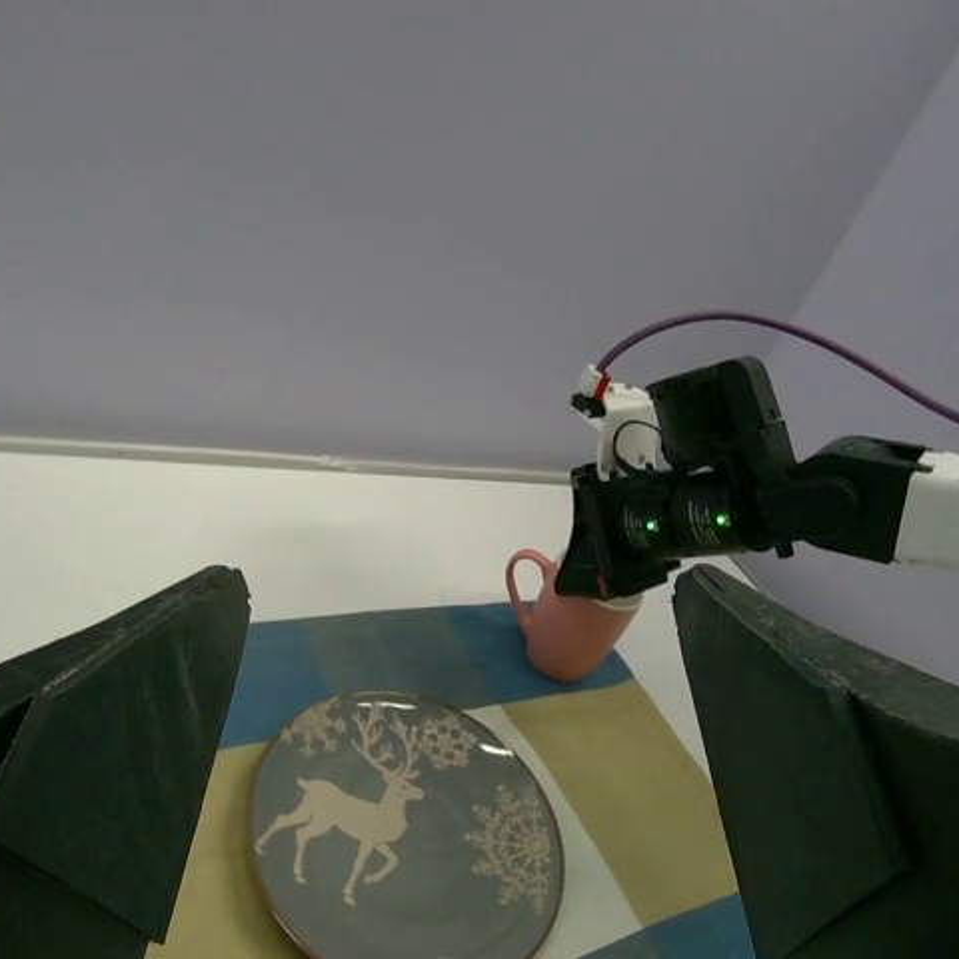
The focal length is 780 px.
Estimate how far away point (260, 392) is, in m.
0.77
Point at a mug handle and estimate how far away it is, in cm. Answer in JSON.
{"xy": [536, 558], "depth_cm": 68.6}
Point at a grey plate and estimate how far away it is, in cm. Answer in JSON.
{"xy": [430, 858], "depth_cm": 50.2}
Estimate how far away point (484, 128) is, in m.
0.69
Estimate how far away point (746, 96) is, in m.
0.78
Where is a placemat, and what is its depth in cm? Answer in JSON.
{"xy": [652, 894], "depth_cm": 54.6}
